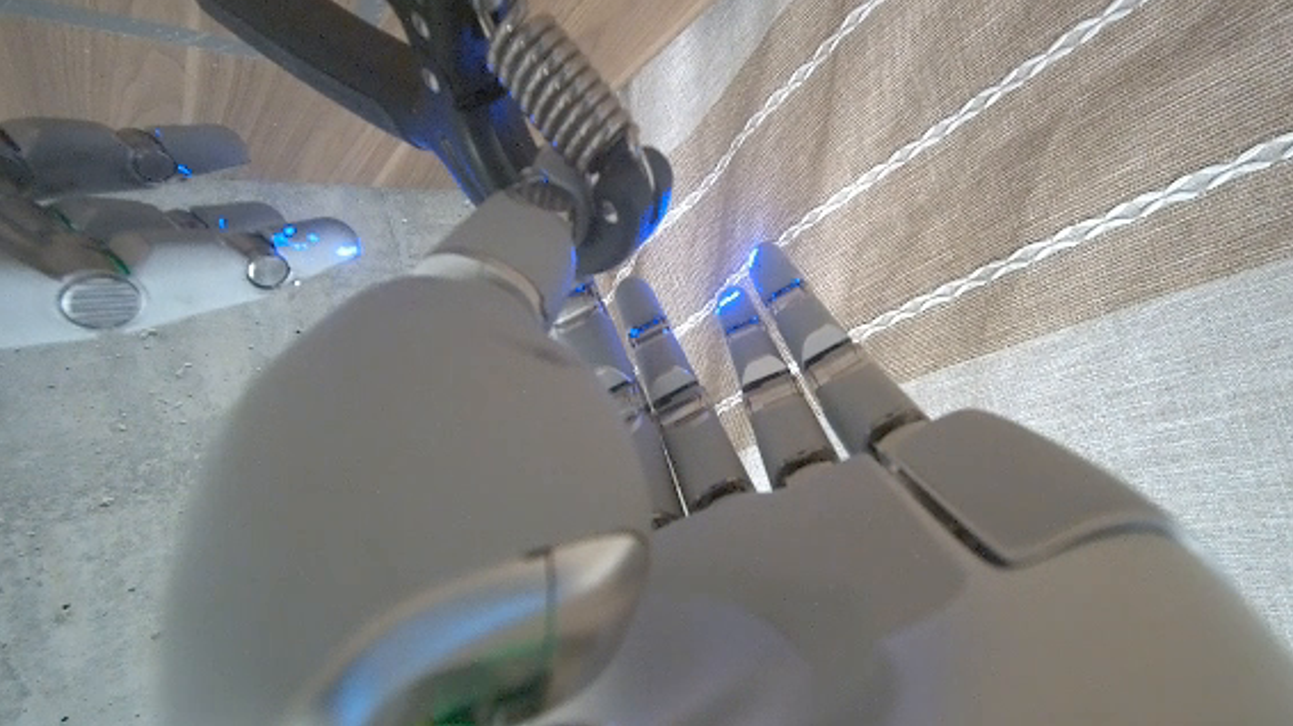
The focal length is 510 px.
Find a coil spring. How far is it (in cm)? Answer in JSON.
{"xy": [560, 92], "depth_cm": 9.6}
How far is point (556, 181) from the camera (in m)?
0.102
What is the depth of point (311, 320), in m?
0.580
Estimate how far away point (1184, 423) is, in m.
0.320
